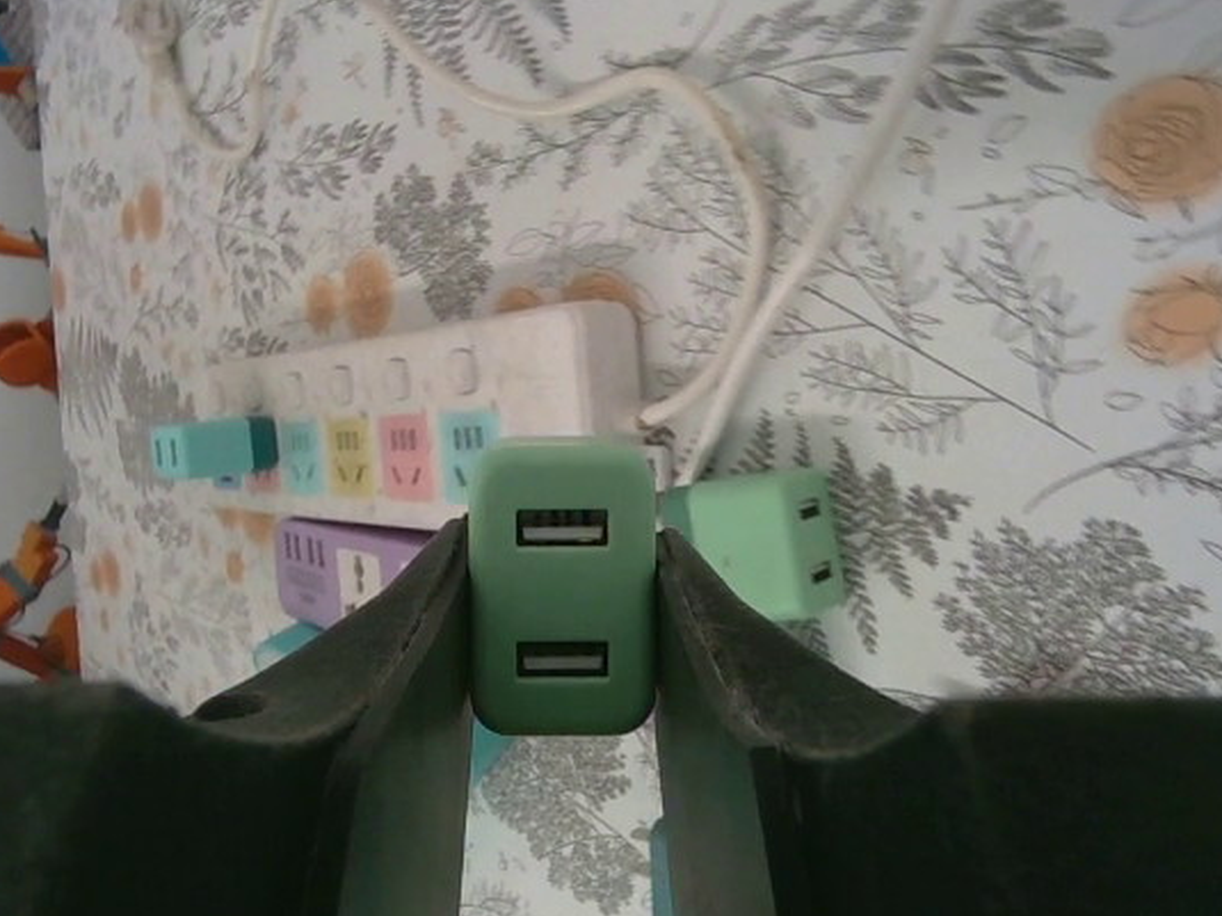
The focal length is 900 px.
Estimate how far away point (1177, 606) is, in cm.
20.1
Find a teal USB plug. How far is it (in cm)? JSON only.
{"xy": [560, 517], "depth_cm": 12.0}
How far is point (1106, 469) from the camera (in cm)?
20.9
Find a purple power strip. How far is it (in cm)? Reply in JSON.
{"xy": [332, 567], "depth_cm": 40.5}
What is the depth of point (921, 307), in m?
0.236
